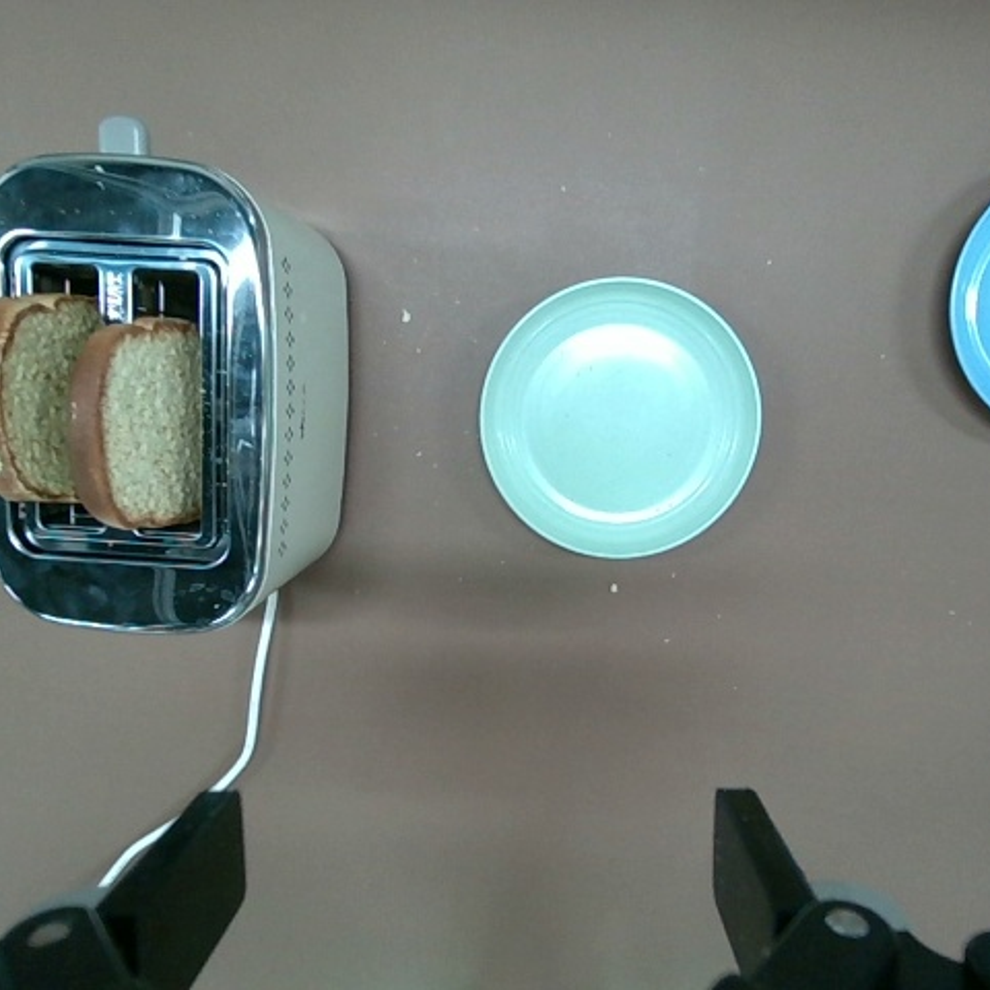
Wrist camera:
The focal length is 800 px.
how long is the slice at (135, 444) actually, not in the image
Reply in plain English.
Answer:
End to end, the slice at (135, 444) spans about 0.099 meters.
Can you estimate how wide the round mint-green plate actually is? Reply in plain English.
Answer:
In reality, the round mint-green plate is 0.198 meters wide.
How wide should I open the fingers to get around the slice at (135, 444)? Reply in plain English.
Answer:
Edge to edge, the slice at (135, 444) spans 0.067 meters.
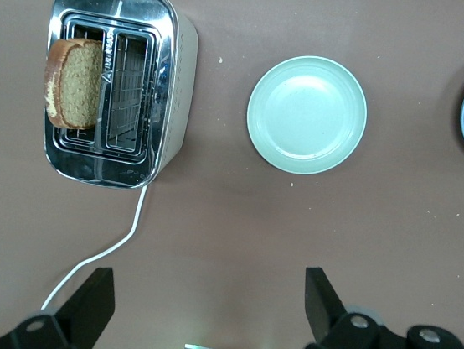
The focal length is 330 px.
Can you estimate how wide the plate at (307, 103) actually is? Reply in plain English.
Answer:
In reality, the plate at (307, 103) is 0.198 meters wide.
